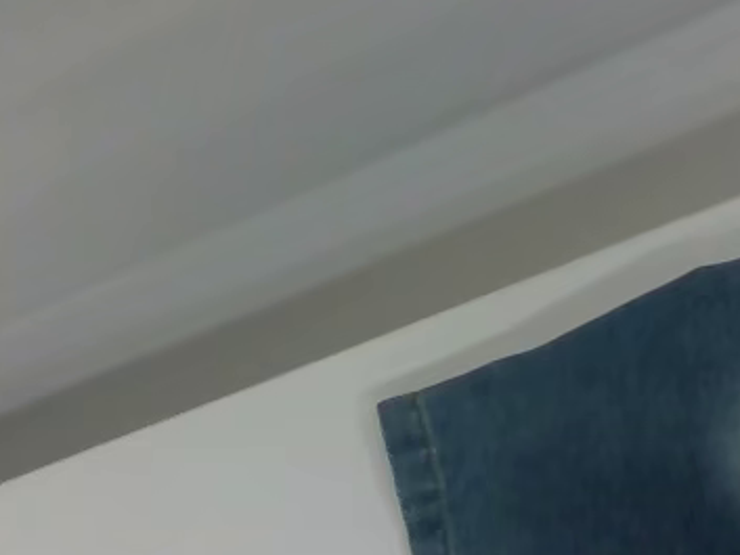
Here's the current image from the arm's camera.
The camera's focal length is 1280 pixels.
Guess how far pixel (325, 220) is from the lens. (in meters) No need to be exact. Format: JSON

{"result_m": 0.49}

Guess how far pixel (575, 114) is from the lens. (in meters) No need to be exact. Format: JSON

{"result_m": 0.47}

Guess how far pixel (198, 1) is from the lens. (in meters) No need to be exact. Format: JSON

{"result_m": 0.34}

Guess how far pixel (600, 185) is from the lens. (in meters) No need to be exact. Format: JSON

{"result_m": 0.50}

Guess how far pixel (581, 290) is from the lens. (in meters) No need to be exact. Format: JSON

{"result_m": 0.48}

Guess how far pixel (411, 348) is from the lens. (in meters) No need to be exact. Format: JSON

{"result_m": 0.49}

